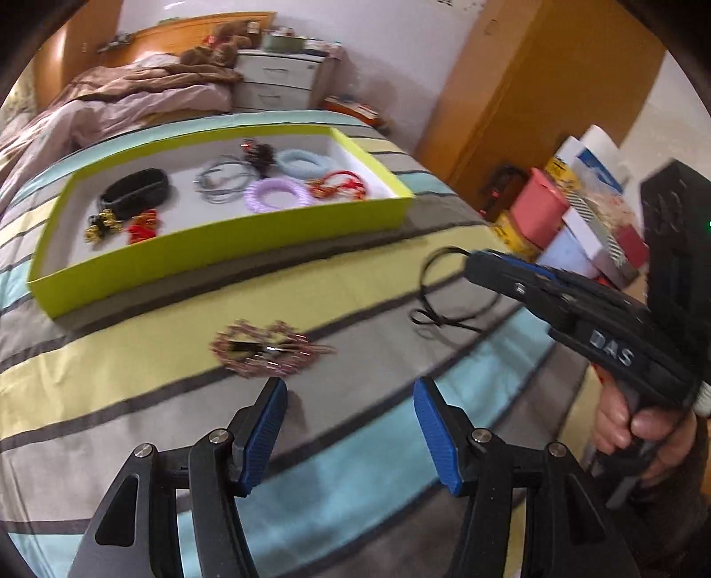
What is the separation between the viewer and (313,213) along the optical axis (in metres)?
0.157

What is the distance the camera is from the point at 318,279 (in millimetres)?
167

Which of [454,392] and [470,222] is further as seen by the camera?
[470,222]

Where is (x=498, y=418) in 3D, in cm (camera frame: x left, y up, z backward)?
(-9.1, -6.6, -14.3)

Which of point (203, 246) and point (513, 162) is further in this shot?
point (513, 162)

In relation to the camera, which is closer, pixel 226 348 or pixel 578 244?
pixel 226 348

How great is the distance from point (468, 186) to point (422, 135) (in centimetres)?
77.5

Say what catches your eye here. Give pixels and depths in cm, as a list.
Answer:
- lime-green tray [231, 249]: 14.7 cm
- pink rhinestone hair clip [267, 349]: 12.8 cm

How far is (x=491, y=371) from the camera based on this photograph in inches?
6.45

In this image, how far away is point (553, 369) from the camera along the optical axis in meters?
0.185

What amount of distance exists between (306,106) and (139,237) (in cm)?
119.1

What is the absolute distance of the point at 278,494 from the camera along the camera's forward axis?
0.094 m

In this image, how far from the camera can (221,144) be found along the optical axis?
0.206 meters

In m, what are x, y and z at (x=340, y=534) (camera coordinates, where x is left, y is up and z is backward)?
(0.005, -0.097, -0.090)

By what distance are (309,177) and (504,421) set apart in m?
0.249

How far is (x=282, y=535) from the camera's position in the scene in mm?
84

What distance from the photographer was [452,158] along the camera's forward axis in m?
0.833

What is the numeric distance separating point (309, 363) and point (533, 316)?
0.209 m
